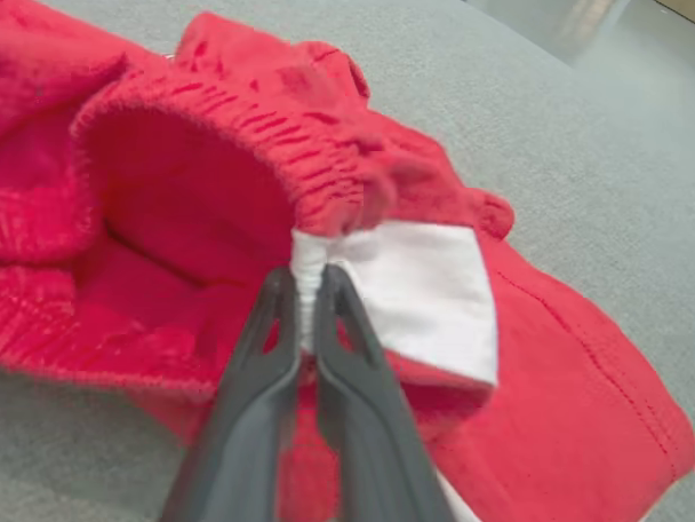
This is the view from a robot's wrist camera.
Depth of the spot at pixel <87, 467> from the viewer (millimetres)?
The camera is 120 mm from the spot at pixel <87, 467>.
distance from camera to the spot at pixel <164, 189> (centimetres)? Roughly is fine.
Roughly 13 cm from the viewpoint.
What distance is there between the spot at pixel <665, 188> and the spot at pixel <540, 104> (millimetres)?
I'd say 98 mm.
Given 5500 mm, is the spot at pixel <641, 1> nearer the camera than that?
yes
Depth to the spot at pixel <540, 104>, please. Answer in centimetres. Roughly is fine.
That's 40 cm.
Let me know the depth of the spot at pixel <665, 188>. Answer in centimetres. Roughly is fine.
38 cm, roughly.
